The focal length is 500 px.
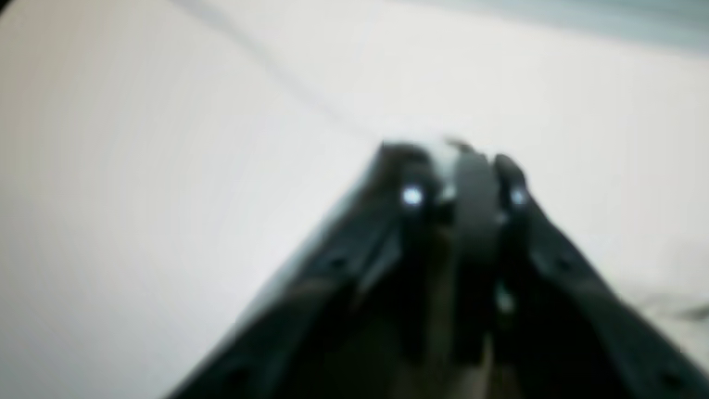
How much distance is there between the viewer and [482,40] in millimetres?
506

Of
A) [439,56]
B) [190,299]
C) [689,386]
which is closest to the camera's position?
[689,386]

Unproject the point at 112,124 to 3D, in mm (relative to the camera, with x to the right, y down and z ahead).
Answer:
(-184, -58, 439)

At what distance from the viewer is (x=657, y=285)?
0.350m

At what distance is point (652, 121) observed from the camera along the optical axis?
446 millimetres

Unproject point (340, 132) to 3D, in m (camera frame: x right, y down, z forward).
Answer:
(-0.009, -0.056, 0.435)

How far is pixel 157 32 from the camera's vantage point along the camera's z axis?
502 millimetres

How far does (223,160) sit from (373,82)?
14.9cm

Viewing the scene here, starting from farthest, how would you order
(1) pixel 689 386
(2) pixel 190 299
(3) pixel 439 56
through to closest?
(3) pixel 439 56
(2) pixel 190 299
(1) pixel 689 386

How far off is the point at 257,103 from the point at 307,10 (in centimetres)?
13.4

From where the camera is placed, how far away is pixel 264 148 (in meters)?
0.424

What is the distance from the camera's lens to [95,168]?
1.355 ft

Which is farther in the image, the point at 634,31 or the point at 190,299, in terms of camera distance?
the point at 634,31

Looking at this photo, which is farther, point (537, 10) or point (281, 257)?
point (537, 10)

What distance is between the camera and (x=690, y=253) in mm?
364

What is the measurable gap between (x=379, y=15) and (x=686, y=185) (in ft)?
1.118

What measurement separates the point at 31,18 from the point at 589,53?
20.70 inches

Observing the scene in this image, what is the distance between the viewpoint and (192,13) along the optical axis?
51.9 centimetres

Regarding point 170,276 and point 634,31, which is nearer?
point 170,276

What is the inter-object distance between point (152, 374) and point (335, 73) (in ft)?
0.930

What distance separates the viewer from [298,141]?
0.429 meters

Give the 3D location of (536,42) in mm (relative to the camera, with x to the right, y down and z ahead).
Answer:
(190, -165, 507)

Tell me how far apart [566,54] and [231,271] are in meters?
0.386
